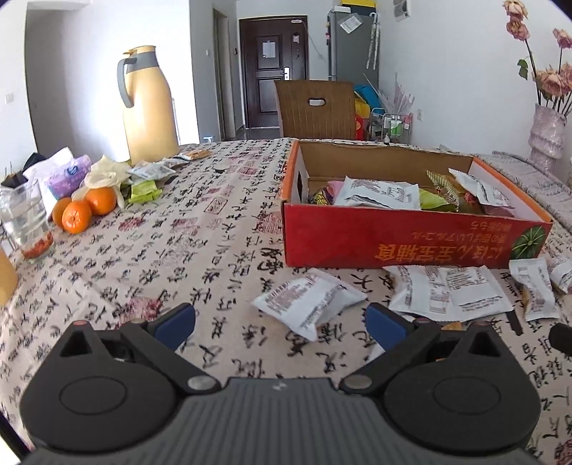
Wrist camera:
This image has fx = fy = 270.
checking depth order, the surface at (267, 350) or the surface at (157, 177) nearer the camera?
surface at (267, 350)
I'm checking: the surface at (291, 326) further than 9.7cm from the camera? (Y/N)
Y
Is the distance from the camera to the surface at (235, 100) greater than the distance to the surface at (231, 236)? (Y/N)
Y
